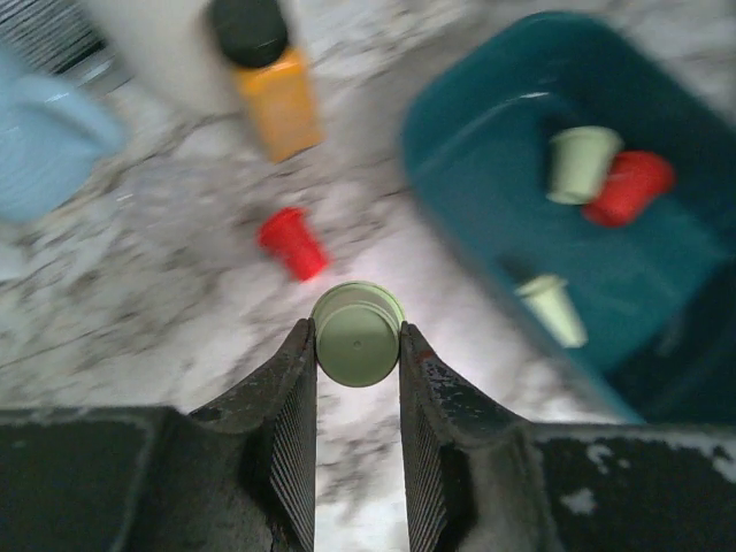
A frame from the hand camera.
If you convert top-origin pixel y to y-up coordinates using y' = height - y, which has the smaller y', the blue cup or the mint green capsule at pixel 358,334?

the mint green capsule

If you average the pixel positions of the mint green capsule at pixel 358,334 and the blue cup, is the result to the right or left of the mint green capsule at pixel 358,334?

left

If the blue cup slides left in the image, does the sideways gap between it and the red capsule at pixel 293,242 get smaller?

no

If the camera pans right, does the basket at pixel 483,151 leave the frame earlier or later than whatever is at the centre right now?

later

